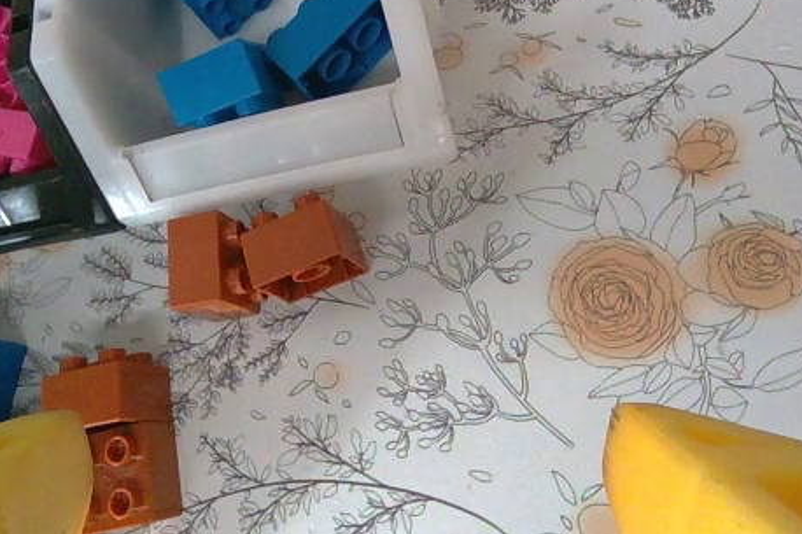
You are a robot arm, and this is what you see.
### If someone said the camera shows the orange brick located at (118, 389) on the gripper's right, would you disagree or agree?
disagree

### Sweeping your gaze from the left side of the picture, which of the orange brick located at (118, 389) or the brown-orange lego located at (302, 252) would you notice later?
the brown-orange lego

